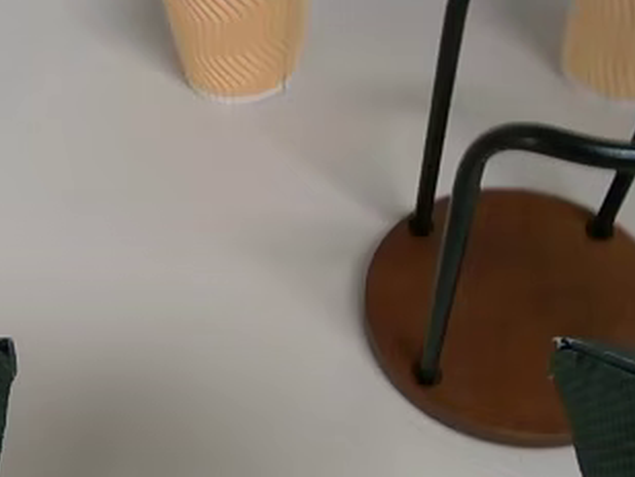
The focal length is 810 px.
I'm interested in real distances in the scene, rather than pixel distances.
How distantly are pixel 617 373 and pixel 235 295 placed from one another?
0.223m

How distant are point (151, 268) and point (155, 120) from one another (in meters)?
0.085

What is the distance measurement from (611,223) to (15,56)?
28.4 centimetres

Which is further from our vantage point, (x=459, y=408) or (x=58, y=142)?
(x=58, y=142)

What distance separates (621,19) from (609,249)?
9.4 cm

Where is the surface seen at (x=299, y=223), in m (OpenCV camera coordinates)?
(-0.008, -0.006, 0.330)

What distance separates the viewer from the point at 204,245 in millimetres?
324

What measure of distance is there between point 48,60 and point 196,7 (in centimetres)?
10.4

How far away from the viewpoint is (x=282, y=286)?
311mm

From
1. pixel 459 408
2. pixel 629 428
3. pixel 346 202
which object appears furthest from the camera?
pixel 346 202

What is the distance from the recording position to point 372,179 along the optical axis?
34.5 cm

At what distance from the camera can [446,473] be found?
0.871 ft

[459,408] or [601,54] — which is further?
[601,54]

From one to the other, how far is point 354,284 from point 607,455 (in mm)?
217

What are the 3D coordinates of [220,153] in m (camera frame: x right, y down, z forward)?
(-0.043, -0.037, 0.356)

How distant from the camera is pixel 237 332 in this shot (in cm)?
29.8

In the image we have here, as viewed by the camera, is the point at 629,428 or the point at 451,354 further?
the point at 451,354

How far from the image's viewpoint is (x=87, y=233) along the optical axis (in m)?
0.328

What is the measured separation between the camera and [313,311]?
0.303m

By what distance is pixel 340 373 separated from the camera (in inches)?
11.31

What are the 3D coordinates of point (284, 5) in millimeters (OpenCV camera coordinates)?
(-15, -96, 345)

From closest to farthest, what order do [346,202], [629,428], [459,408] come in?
[629,428] < [459,408] < [346,202]

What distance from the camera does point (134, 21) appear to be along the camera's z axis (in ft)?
1.352
